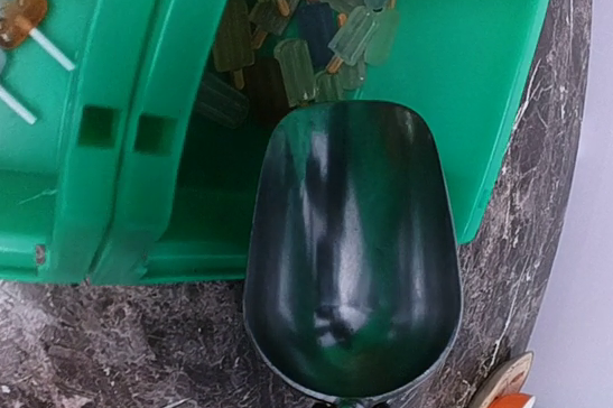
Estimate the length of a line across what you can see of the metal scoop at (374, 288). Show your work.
True size ≈ 5.5 cm
Edges: (245, 288), (460, 288)
Apparent size = 460 − 245 = 215 px
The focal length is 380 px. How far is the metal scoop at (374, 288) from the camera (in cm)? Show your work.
Distance from the camera = focal length × true size / apparent size = 380 × 5.5 / 215 = 9.7 cm
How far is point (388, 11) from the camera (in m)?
0.156
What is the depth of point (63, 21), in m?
0.087
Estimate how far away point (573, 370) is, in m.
0.591
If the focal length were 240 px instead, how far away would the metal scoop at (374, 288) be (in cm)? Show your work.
Distance from the camera = focal length × true size / apparent size = 240 × 5.5 / 215 = 6.1 cm
